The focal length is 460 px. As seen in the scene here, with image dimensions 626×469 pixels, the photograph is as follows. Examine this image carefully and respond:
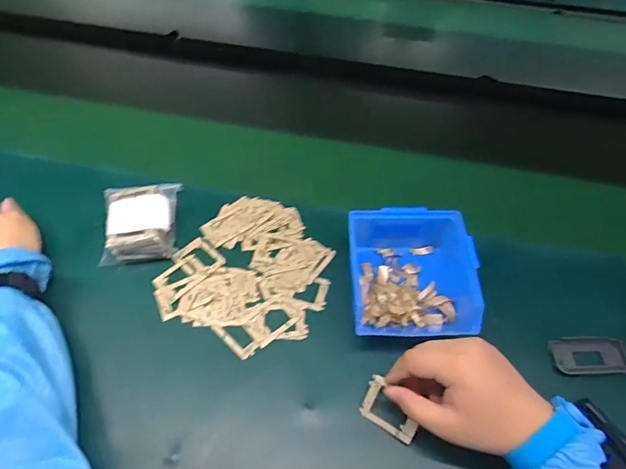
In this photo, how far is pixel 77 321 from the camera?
485mm

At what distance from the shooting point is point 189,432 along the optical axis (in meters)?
0.420

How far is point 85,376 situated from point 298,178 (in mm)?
439

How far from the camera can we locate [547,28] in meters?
1.257

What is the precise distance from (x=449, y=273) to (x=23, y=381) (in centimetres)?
41.5

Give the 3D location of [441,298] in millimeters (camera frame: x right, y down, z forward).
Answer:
(141, 70, 497)

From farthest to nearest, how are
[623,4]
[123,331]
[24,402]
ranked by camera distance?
1. [623,4]
2. [123,331]
3. [24,402]

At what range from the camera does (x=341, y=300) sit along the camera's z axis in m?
0.498

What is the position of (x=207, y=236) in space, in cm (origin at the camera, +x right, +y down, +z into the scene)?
(-12.5, 0.3, 54.2)

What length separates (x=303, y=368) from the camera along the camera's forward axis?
1.490 feet

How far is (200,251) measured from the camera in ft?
1.747

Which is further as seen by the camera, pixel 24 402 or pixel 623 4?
pixel 623 4

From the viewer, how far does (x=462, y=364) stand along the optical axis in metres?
0.359

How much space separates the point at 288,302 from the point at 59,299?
249 millimetres

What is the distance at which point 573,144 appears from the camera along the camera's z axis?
118.0cm

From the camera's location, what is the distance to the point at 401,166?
2.199 feet

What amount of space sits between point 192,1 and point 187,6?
0.022m

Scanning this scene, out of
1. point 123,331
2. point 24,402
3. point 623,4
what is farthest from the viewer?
point 623,4

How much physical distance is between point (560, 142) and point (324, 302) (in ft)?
3.371

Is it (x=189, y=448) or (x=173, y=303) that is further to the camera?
(x=173, y=303)

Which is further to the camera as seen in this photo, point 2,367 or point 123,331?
point 123,331

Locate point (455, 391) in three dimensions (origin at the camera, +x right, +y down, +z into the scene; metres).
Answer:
(0.114, 0.127, 0.363)

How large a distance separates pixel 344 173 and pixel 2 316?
19.36 inches
